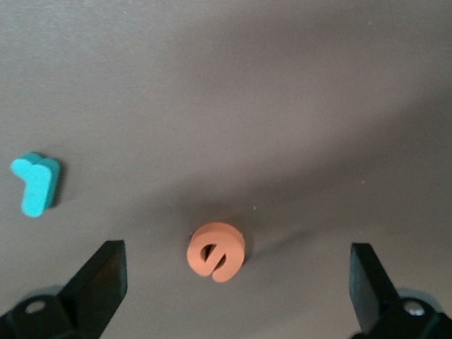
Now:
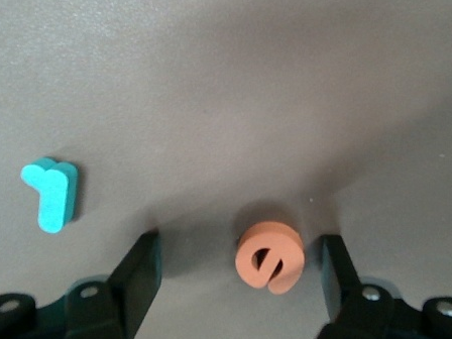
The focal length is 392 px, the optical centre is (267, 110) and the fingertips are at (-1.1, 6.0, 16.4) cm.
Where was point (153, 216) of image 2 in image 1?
[123, 209]
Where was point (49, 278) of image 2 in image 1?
[26, 255]
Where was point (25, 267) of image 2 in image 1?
[5, 244]
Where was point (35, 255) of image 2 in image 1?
[15, 234]
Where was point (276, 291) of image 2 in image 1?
[218, 279]
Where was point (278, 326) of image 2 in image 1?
[217, 309]
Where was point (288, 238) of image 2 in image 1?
[233, 238]
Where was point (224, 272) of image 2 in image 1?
[176, 260]
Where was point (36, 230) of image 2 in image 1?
[19, 213]
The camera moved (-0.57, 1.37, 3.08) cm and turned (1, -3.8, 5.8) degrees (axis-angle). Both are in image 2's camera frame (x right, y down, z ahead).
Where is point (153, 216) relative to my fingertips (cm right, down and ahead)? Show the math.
In image 1: (123, 209)
Lens distortion: small, but the parallax is too slight for a reliable depth
Depth by eye: about 14.8 cm
Right of the camera = (x - centre x) * depth / focal length = (153 - 267) * 14.8 / 392 = -4.3 cm
Down from the camera = (y - centre y) * depth / focal length = (216 - 110) * 14.8 / 392 = 4.0 cm
From the fingertips = (right, down, depth) - fingertips = (-4.3, 4.0, 14.8) - (-1.1, 6.0, 16.4) = (-3.2, -2.0, -1.6) cm
Between the fingers? no
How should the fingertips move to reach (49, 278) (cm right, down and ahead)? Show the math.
In image 1: (26, 255)
Lens distortion: small
Without the rotation = (26, 255) rotated by (-1, 3.8, -5.8) degrees = (74, 279)
Shift in x = 74 - 49 = 25 px
Pixels from centre = 74 - 267 = -193 px
Depth = (focal length * move right - pixels from centre * move ahead) / shift = (392 * (-0.57) - (-193) * 3.08) / 25 = (-223.44 - (-594.44)) / 25 = 371 / 25 = 14.8 cm
Right of the camera = (x - centre x) * depth / focal length = (49 - 267) * 14.8 / 392 = -8.2 cm
Down from the camera = (y - centre y) * depth / focal length = (278 - 110) * 14.8 / 392 = 6.3 cm
From the fingertips = (right, down, depth) - fingertips = (-8.2, 6.3, 14.8) - (-1.1, 6.0, 16.4) = (-7.1, 0.3, -1.6) cm
Between the fingers? no
